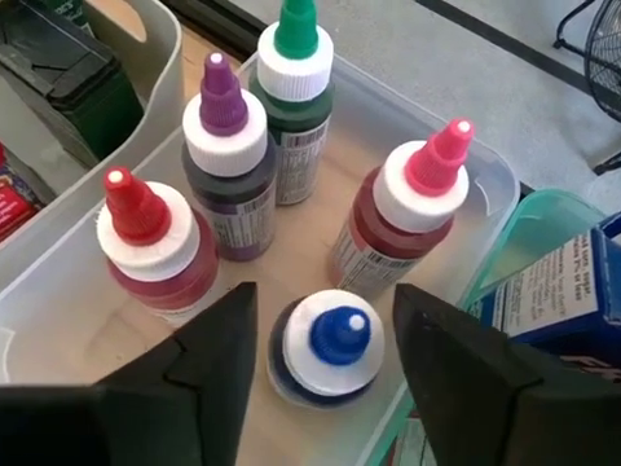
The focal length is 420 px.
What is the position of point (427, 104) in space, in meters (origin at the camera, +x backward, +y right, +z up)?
(-1.338, 0.368, 0.406)

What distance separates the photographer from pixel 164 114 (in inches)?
6.87

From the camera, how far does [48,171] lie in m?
0.222

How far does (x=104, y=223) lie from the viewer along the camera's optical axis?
11.5cm

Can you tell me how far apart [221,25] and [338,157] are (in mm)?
110

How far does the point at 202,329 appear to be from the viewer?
7.6 centimetres

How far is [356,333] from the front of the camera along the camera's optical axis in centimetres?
10.0

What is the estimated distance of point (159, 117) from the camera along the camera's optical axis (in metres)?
0.173

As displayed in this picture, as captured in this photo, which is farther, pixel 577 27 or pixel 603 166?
pixel 577 27

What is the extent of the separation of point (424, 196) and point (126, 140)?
0.437ft

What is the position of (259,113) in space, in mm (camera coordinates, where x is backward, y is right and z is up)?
(-134, -16, 38)

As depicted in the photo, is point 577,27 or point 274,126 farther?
point 577,27

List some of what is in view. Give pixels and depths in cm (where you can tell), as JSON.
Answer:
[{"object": "clear plastic tub", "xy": [32, 304]}, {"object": "teal tray", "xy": [551, 227], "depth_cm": 16.7}, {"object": "blue carton", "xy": [610, 280], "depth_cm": 9.7}]

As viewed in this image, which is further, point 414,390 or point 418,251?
point 418,251

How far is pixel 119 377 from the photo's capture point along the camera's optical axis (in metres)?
0.059

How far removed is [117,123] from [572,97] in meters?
1.602

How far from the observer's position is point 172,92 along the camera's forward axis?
17.1 cm

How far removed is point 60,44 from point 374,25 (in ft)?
4.873
